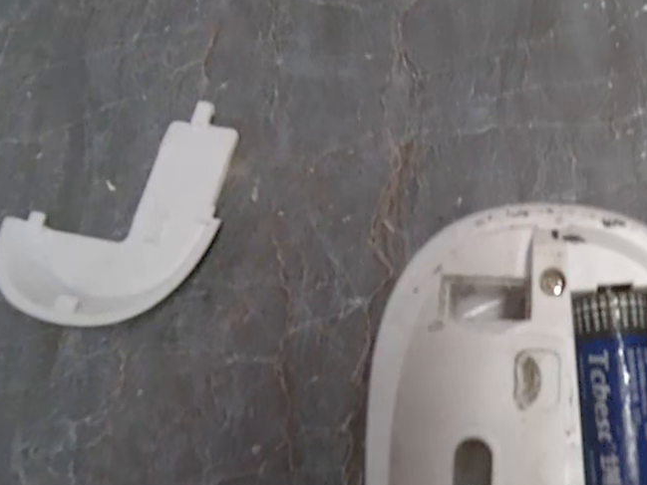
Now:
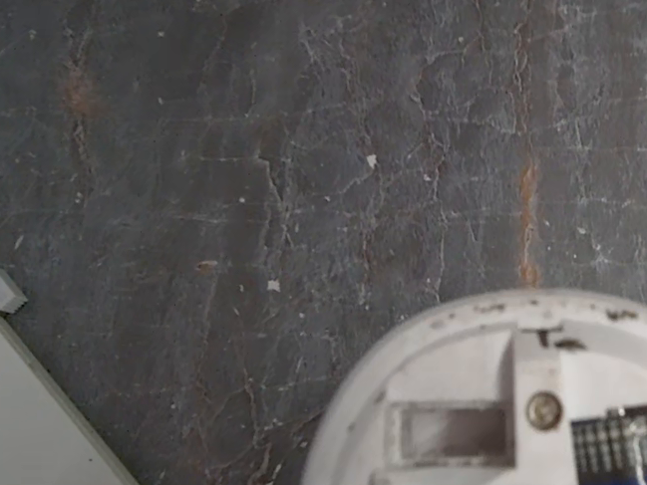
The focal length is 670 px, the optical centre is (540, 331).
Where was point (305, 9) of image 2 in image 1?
[25, 412]
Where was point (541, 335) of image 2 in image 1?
moved
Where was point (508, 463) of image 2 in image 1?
moved
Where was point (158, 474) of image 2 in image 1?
out of view
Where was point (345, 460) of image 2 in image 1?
moved
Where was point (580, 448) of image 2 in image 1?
moved
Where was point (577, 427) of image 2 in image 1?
moved
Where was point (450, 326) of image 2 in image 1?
moved
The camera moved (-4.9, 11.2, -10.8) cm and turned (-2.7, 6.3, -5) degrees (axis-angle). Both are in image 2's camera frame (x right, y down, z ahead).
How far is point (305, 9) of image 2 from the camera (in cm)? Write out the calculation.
In image 1: (25, 412)
Lens distortion: small, but non-square pixels can throw off triangulation
Estimated depth ≈ 24.9 cm
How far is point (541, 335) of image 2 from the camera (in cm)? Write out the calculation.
In image 1: it moved, so can't triangulate
Estimated depth ≈ 7.6 cm
